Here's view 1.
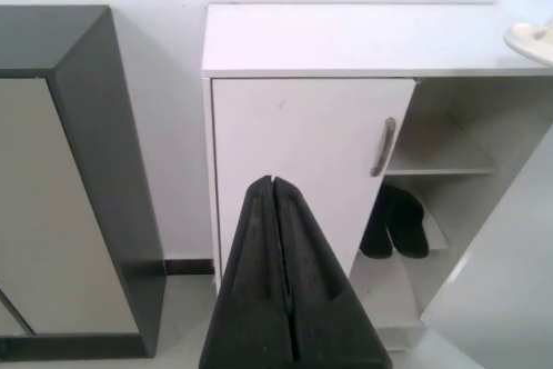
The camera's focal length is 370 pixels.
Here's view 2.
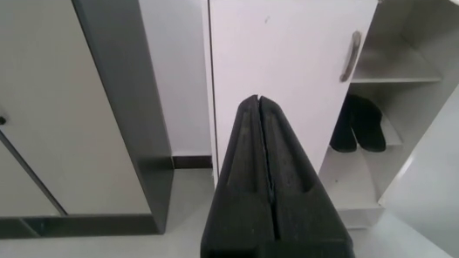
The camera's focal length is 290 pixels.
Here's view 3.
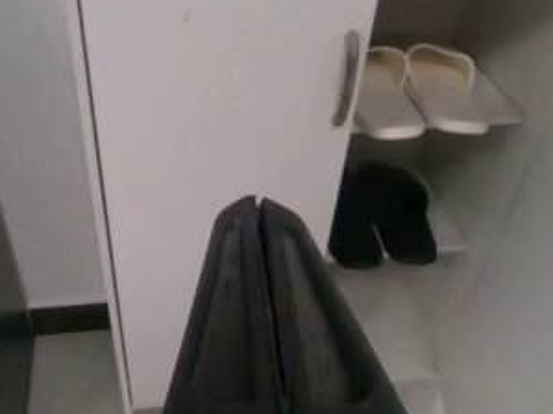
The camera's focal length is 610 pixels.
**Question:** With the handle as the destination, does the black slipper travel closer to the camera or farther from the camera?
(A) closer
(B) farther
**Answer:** A

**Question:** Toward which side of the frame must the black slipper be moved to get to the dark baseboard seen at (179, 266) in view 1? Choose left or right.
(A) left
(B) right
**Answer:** A

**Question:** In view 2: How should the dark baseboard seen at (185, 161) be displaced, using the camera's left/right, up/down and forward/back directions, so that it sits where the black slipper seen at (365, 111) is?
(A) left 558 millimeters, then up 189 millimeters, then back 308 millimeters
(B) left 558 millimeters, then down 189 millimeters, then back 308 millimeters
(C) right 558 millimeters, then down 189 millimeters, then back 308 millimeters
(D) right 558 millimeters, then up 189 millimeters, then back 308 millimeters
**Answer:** D

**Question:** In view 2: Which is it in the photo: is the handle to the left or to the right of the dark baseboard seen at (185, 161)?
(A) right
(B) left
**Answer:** A

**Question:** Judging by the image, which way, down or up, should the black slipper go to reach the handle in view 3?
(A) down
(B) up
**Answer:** B

